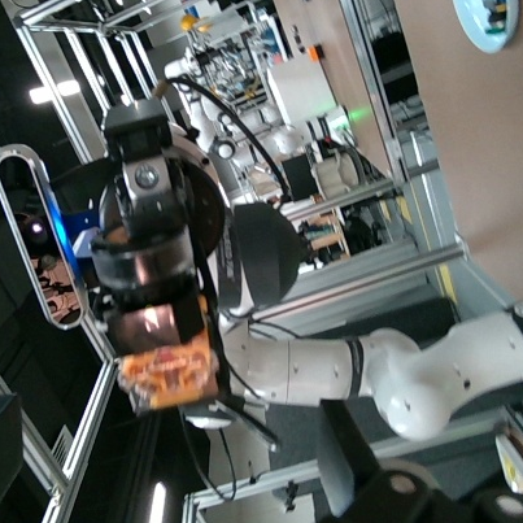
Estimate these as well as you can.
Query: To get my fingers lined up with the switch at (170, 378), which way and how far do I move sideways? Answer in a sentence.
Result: It comes to 0.2 centimetres left.
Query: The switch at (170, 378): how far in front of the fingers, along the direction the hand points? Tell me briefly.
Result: Around 1.6 centimetres forward.
